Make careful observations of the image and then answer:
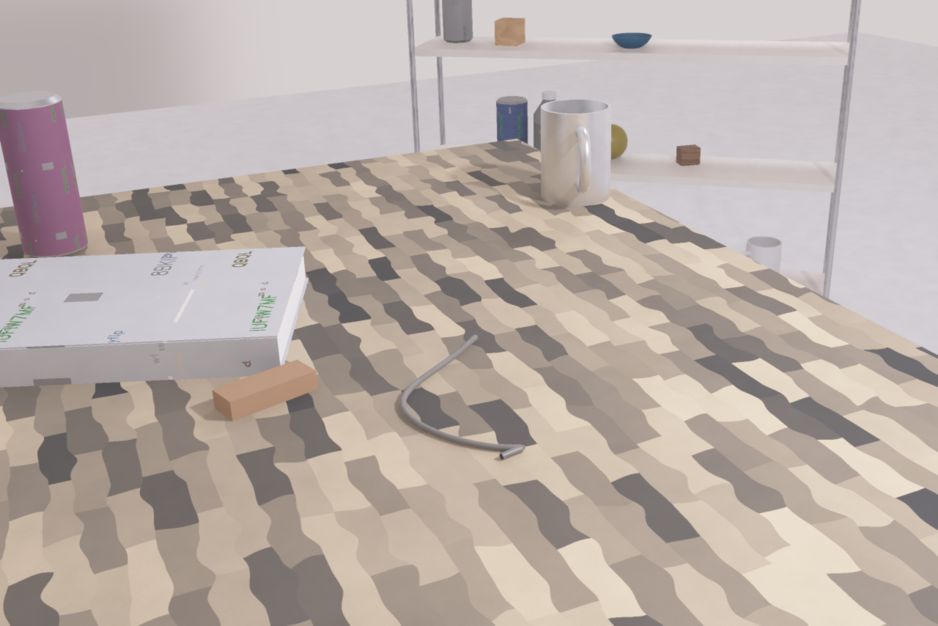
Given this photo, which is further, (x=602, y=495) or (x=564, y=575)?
(x=602, y=495)

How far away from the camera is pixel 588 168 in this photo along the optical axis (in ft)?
3.091

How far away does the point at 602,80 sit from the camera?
5489 millimetres

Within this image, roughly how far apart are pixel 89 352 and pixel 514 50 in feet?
5.126

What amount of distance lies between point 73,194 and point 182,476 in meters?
0.413

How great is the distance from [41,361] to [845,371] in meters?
0.507

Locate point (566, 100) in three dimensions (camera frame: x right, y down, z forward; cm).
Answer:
(9.3, -20.2, 101.6)

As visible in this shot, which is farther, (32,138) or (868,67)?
(868,67)

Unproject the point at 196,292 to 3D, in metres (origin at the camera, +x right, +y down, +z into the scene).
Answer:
(-0.191, -0.014, 0.750)

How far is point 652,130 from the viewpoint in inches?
176.43

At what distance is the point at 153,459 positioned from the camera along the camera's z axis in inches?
23.40

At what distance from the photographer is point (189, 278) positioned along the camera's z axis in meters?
0.775

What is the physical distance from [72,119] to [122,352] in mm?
4751

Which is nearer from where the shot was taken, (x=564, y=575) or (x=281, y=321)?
(x=564, y=575)

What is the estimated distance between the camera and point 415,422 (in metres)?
0.617

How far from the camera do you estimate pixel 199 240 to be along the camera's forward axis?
93.7cm

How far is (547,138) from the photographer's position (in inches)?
38.70
